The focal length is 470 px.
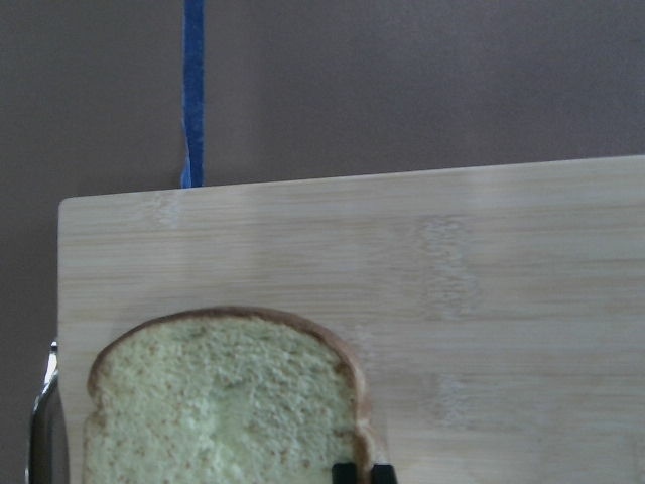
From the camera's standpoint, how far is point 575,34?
0.600ft

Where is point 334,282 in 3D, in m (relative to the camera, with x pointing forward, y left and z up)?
(0.178, -0.004, -0.016)

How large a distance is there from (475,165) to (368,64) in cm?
6.3

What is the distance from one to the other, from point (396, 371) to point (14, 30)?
0.249 meters

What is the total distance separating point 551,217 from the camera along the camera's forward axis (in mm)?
165

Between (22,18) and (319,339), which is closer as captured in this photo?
(319,339)

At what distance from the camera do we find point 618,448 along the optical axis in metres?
0.156

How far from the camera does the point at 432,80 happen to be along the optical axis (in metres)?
0.193

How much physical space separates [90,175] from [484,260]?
0.596 feet

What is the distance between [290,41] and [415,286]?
0.121 metres

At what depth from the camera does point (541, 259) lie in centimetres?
16.5

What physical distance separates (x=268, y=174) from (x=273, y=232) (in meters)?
0.033

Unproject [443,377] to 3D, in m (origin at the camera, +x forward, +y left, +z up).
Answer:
(0.168, -0.043, -0.050)

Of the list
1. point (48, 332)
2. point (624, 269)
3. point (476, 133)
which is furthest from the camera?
point (48, 332)

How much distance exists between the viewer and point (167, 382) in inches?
6.69

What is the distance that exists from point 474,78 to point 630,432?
14.1cm

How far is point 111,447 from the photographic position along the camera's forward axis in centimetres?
17.1

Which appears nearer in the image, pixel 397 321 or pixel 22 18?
pixel 397 321

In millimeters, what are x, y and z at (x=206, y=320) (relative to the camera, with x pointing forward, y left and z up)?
(170, 43, -29)

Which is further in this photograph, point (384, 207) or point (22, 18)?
point (22, 18)

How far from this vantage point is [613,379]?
0.519 ft

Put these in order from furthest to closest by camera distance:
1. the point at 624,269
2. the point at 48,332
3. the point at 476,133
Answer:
the point at 48,332
the point at 476,133
the point at 624,269

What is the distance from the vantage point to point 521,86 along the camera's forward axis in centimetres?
18.6
